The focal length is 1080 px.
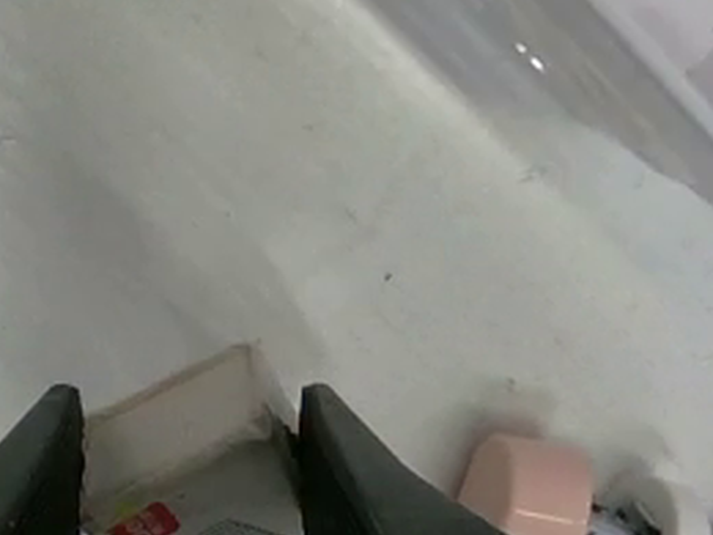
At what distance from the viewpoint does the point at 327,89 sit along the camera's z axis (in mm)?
187

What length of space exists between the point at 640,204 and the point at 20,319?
11.5 cm

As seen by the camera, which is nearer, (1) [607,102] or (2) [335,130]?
(1) [607,102]

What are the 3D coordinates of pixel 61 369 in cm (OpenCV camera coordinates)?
(-5.4, 1.9, 19.3)

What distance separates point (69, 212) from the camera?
18.4cm

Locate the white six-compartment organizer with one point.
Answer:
(593,48)

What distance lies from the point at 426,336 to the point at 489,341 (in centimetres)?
1.3

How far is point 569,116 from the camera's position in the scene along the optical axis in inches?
7.79

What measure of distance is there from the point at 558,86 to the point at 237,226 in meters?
0.059

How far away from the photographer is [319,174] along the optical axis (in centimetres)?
19.2

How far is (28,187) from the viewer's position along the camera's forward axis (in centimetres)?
18.1

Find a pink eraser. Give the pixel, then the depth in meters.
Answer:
[530, 495], 0.199 meters

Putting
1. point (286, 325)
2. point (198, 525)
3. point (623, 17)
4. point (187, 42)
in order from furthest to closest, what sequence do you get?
point (286, 325) → point (187, 42) → point (198, 525) → point (623, 17)

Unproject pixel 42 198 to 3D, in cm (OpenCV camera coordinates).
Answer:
(-5.4, -1.2, 18.2)

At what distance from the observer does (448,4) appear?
186 mm

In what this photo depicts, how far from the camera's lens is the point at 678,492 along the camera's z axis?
213 millimetres

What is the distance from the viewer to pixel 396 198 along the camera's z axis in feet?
0.644

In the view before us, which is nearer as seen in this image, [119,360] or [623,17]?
[623,17]

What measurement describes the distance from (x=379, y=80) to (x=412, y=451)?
0.241 feet
